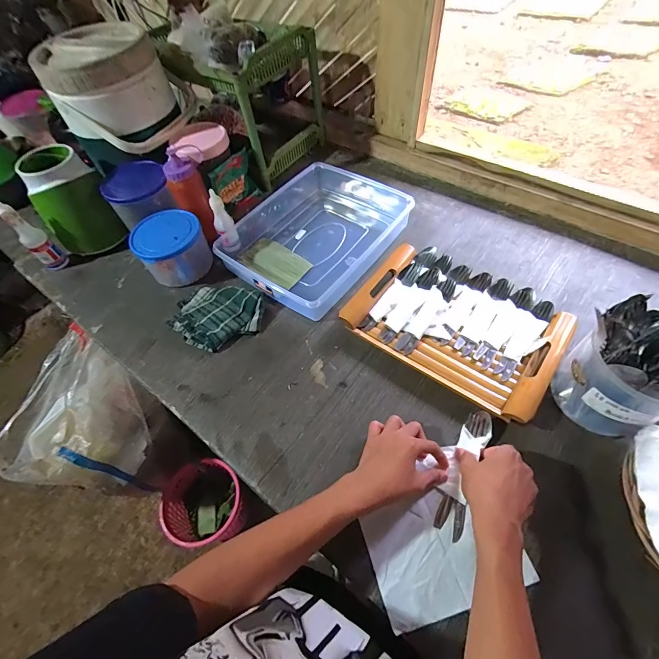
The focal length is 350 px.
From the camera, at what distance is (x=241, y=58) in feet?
2.349

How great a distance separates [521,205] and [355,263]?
41.4 centimetres

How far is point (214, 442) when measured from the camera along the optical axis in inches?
21.73

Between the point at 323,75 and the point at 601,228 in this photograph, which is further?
the point at 323,75

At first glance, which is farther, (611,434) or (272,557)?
(611,434)

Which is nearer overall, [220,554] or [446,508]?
[220,554]

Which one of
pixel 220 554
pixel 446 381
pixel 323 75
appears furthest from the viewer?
pixel 323 75

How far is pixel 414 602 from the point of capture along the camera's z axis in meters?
0.422

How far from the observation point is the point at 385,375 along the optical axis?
0.592 metres

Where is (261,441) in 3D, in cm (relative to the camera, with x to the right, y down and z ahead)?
(-10.9, 17.8, 55.2)

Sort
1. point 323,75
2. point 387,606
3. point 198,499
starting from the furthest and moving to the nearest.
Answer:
point 198,499 > point 323,75 > point 387,606

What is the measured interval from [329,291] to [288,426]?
0.905ft

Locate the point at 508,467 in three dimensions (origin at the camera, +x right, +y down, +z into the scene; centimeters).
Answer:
(21.5, 16.6, 41.7)

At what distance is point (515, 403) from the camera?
0.516 m

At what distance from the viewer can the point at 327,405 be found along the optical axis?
1.885 ft

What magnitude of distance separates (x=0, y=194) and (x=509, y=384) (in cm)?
168.0

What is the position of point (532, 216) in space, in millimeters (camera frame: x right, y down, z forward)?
(455, -252, 778)

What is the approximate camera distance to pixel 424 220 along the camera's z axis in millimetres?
802

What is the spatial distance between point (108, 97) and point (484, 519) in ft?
3.058

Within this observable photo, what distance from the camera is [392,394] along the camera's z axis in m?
0.575

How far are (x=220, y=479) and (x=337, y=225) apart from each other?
1.030 m

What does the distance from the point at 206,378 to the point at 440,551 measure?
448mm

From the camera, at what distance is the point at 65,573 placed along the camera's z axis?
4.323 feet
